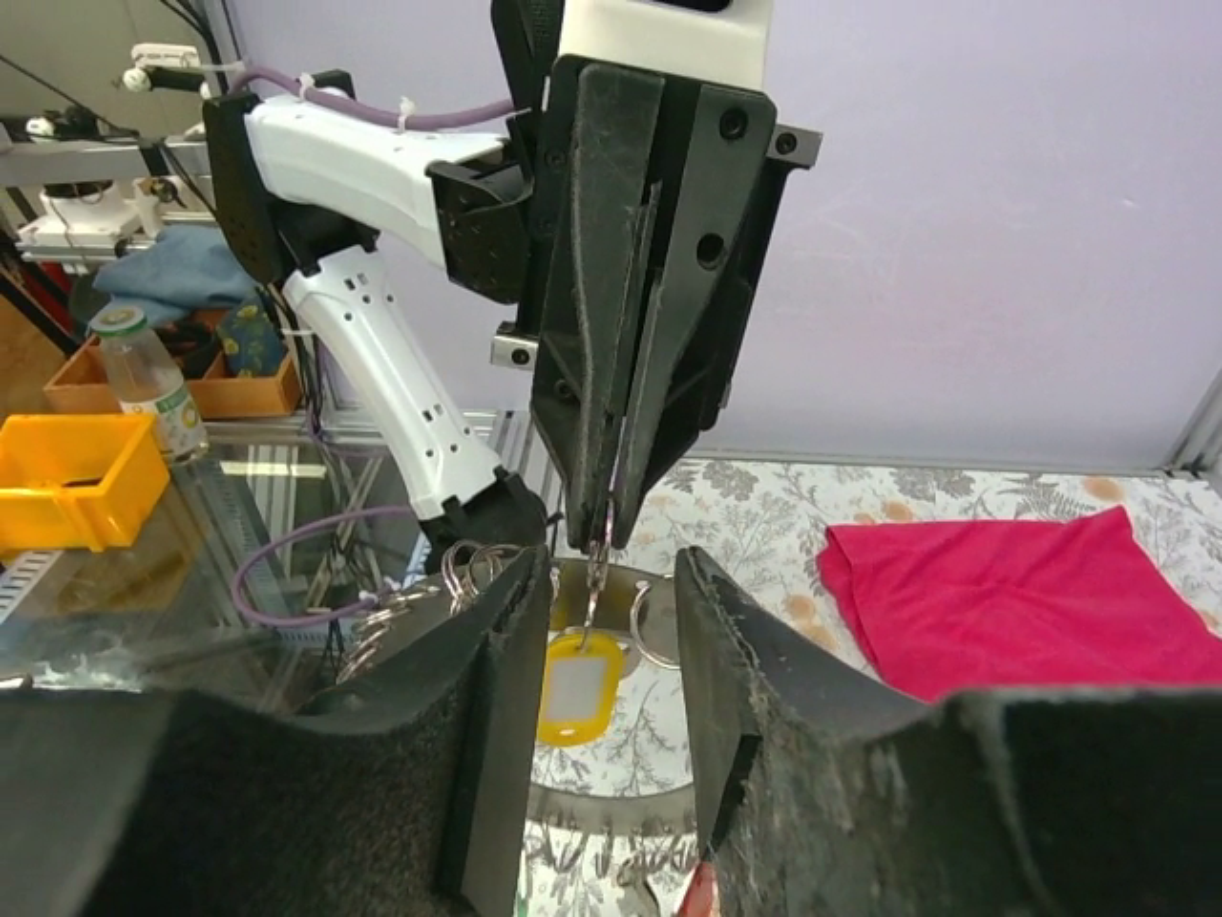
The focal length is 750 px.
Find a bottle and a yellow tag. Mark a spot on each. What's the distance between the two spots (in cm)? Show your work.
Bottle: at (146, 381), depth ~ 73.5 cm
Yellow tag: at (579, 673), depth ~ 18.6 cm
Offset in the image plane ~ 47.9 cm
Depth offset = 73.5 - 18.6 = 54.9 cm
Distance = sqrt(offset in the image plane**2 + depth offset**2) = sqrt(47.9**2 + 54.9**2) = 72.9 cm
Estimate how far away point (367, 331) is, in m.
0.514
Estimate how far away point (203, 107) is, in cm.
44.3
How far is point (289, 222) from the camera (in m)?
0.481
